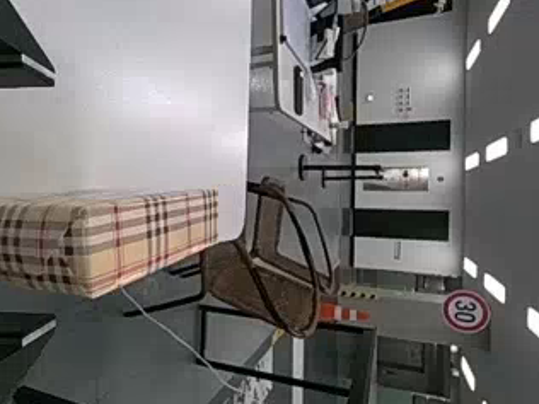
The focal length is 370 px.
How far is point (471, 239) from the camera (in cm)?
804.9
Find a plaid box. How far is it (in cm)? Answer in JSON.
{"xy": [75, 242], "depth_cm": 11.7}
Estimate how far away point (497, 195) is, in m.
6.219
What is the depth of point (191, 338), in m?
2.112
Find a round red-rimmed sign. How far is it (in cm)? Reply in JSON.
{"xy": [468, 314], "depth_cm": 399.8}
